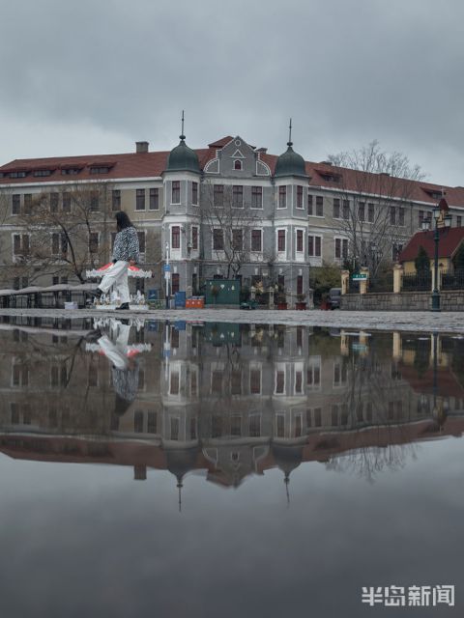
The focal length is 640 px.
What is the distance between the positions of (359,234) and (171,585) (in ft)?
222

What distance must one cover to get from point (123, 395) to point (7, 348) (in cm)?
633

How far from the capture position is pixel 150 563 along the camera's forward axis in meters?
2.40

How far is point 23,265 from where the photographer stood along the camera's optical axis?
54531 millimetres

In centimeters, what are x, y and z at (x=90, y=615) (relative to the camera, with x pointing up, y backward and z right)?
(-98, -207, -45)

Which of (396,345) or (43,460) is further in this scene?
(396,345)

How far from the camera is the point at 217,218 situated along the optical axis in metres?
59.0

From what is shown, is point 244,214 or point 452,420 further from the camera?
point 244,214

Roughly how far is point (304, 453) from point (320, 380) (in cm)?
348

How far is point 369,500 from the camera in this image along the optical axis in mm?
3123

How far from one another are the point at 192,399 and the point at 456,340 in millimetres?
9590

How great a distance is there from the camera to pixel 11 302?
5519 centimetres

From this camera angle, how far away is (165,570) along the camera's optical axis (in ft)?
7.72

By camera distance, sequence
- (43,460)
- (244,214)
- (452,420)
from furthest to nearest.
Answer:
(244,214) > (452,420) > (43,460)

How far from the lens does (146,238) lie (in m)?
62.7

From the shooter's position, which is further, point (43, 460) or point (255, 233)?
point (255, 233)

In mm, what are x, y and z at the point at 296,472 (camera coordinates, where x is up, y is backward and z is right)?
(-906, -3564, 355)

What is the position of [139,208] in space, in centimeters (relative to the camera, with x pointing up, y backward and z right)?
(997, -6362, -911)

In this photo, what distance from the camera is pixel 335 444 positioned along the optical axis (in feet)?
13.8

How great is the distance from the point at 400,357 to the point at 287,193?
53.7 meters

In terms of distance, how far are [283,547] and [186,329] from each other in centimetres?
1689

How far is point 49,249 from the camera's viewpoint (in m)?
56.3

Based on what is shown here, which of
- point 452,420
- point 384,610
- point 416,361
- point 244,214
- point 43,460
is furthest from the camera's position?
point 244,214
